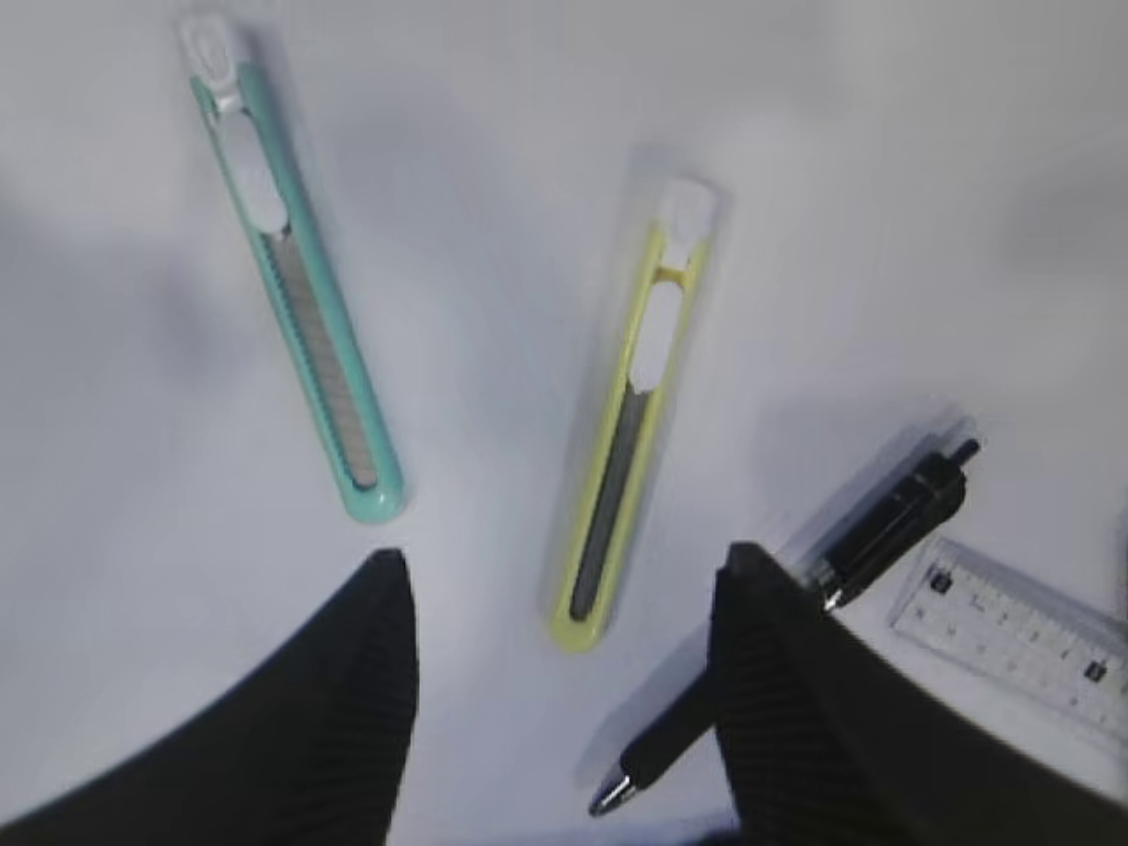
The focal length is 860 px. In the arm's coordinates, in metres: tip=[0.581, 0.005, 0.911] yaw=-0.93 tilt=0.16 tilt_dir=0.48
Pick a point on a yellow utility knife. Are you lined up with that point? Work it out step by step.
Yellow utility knife: at (628, 416)
Spot straight below the gripper: (539, 370)
Gap right in the picture: about 0.022 m
Gap up in the picture: about -0.010 m
Picture right, in the arm's axes = (cos(yaw), sin(yaw)) = (cos(-0.93), sin(-0.93)) = (0.598, -0.802)
Picture up, in the arm's axes = (-sin(yaw), cos(yaw)) = (0.802, 0.598)
Move = gap right * picture right + gap up * picture up = 0.022 * (0.598, -0.802) + (-0.010) * (0.802, 0.598) = (0.005, -0.024) m
Goal = tip + move = (0.581, 0.005) + (0.005, -0.024) = (0.586, -0.019) m
Length of the move = sqrt(0.005^2 + (-0.024)^2) = 0.025 m
Lined up (within 0.02 m)? 0.025 >= 0.02, so no
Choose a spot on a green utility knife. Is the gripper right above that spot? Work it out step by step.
Green utility knife: at (291, 267)
Spot straight below the gripper: (539, 370)
Gap right in the picture: about -0.062 m
Gap up in the picture: about 0.029 m
Picture right, in the arm's axes = (cos(yaw), sin(yaw)) = (cos(-0.93), sin(-0.93)) = (0.598, -0.802)
Picture up, in the arm's axes = (-sin(yaw), cos(yaw)) = (0.802, 0.598)
Move = gap right * picture right + gap up * picture up = -0.062 * (0.598, -0.802) + 0.029 * (0.802, 0.598) = (-0.014, 0.067) m
Goal = tip + move = (0.581, 0.005) + (-0.014, 0.067) = (0.567, 0.072) m
Length of the move = sqrt((-0.014)^2 + 0.067^2) = 0.068 m
Lined up (within 0.02 m)? 0.068 >= 0.02, so no
